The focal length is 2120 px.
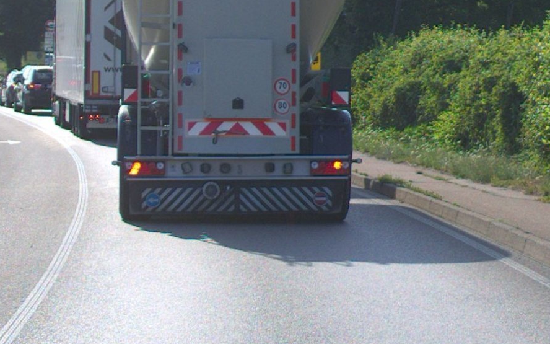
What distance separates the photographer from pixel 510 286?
643 inches

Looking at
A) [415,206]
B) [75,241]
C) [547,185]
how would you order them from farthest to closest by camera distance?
1. [547,185]
2. [415,206]
3. [75,241]

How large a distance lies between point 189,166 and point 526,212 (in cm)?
381

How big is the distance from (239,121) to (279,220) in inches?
63.1

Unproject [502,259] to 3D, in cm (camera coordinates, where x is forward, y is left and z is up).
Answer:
(1887, -203, -77)

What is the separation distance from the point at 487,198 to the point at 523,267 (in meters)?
8.06

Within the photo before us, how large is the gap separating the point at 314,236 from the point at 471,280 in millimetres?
5045

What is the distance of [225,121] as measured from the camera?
22458 mm

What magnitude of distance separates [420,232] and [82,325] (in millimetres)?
8741

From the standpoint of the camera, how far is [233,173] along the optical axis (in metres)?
22.3

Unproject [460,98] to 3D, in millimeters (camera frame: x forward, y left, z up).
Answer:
(40156, -3515, 1375)

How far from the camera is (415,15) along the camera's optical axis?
189 ft

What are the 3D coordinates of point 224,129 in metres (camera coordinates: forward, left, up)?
(22.36, 0.53, 0.45)

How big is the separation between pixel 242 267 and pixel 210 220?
5600 mm

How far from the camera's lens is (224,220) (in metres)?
23.4

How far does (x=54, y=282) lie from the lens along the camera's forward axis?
16346 millimetres

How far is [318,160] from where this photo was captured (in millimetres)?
22380

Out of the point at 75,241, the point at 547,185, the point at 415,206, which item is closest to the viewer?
the point at 75,241

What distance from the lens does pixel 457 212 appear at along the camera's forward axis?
2433 centimetres

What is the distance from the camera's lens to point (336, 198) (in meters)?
22.5

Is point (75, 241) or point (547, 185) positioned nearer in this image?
point (75, 241)
